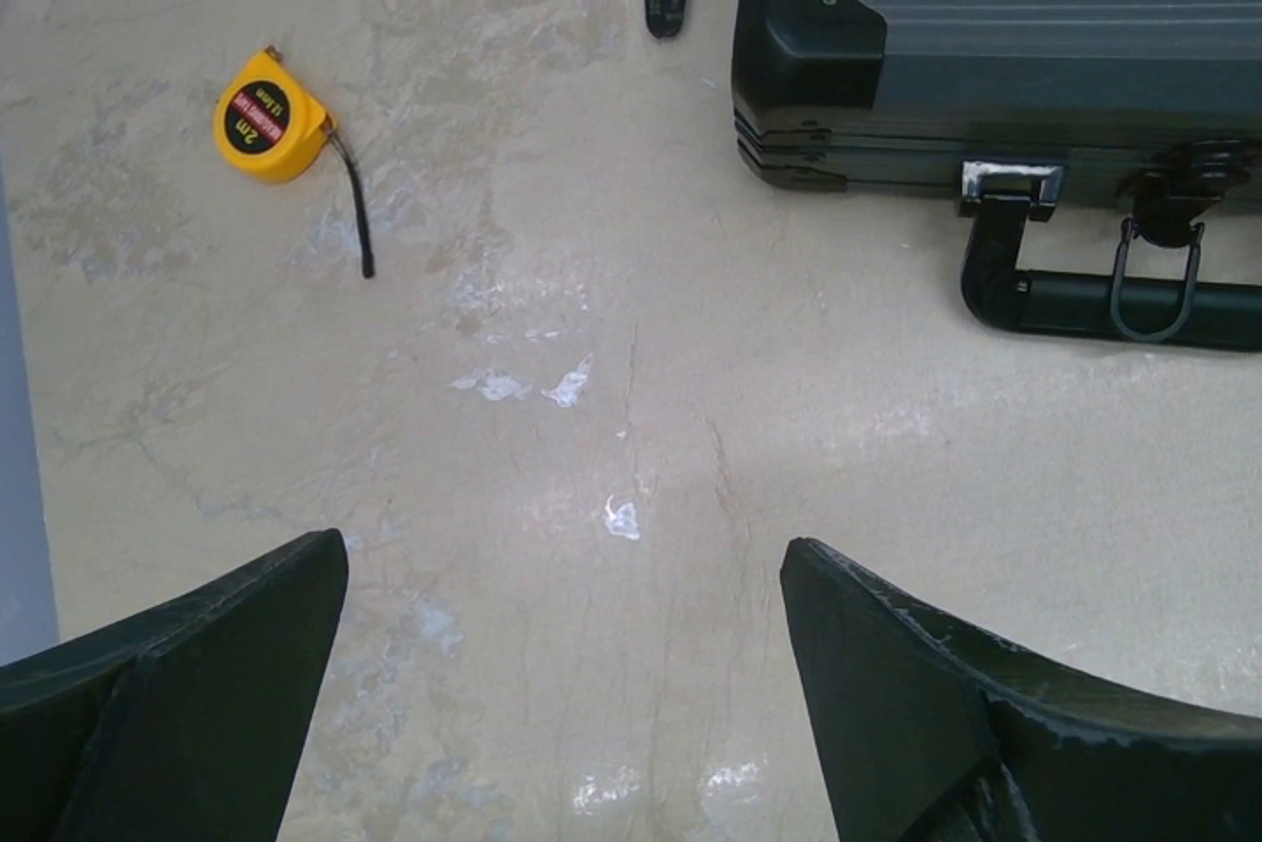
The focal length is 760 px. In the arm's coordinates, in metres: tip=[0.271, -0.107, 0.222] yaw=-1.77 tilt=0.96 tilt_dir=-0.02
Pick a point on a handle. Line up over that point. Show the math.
Handle: at (1233, 316)
Going straight down, the gripper lands at: (690, 522)
Offset right in the image ≈ 0.213 m
Offset up in the image ≈ 0.083 m
Image right, in the arm's axes = (cos(yaw), sin(yaw)) = (cos(-1.77), sin(-1.77)) = (-0.198, -0.980)
Image up, in the arm's axes = (-sin(yaw), cos(yaw)) = (0.980, -0.198)
Move = offset right * image right + offset up * image up = 0.213 * (-0.198, -0.980) + 0.083 * (0.980, -0.198) = (0.039, -0.225) m
Target = tip + move = (0.271, -0.107) + (0.039, -0.225) = (0.310, -0.332) m
Length of the move = sqrt(0.039^2 + (-0.225)^2) = 0.228 m
Lined up before moving (within 0.02 m)? 0.228 >= 0.02, so no
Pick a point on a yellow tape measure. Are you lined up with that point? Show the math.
Yellow tape measure: at (272, 121)
Going straight down, the gripper lands at: (690, 522)
Offset right in the image ≈ -0.215 m
Offset up in the image ≈ 0.205 m
Image right, in the arm's axes = (cos(yaw), sin(yaw)) = (cos(-1.77), sin(-1.77)) = (-0.198, -0.980)
Image up, in the arm's axes = (-sin(yaw), cos(yaw)) = (0.980, -0.198)
Move = offset right * image right + offset up * image up = -0.215 * (-0.198, -0.980) + 0.205 * (0.980, -0.198) = (0.243, 0.170) m
Target = tip + move = (0.271, -0.107) + (0.243, 0.170) = (0.514, 0.063) m
Length of the move = sqrt(0.243^2 + 0.170^2) = 0.297 m
Lined up (within 0.02 m)? 0.297 >= 0.02, so no
